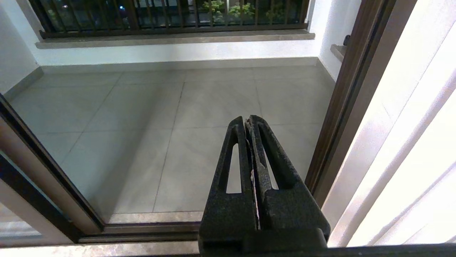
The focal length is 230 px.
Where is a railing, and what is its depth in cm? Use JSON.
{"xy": [72, 18], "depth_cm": 189.3}
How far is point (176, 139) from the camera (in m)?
1.291
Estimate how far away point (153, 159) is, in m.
1.214
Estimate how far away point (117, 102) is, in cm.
154.7
